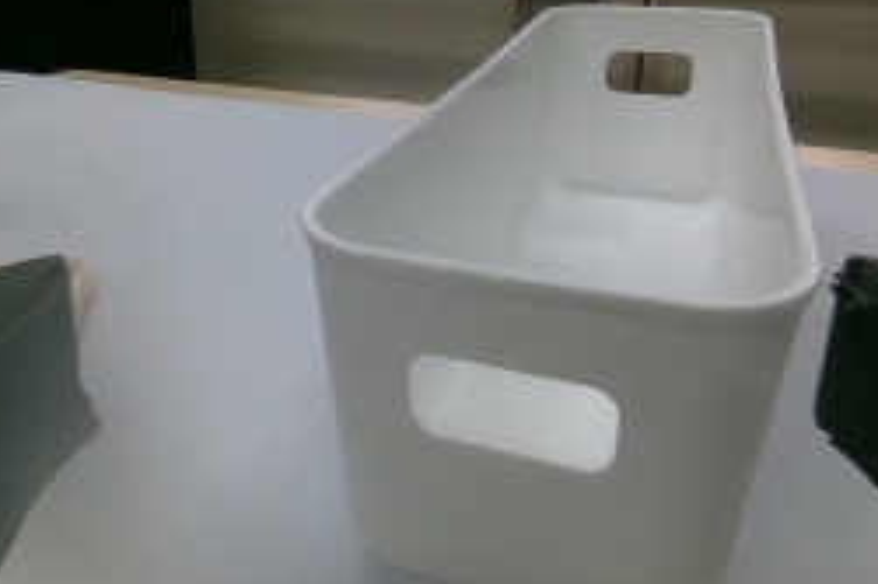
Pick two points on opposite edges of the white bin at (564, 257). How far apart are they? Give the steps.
True size ≈ 9.4 cm
Opposite edges: (329, 371), (809, 293)
Size in pixels = √((809 - 329)² + (371 - 293)²) = 486 px
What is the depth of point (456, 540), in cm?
17.3
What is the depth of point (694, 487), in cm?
14.0
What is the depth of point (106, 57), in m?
1.589
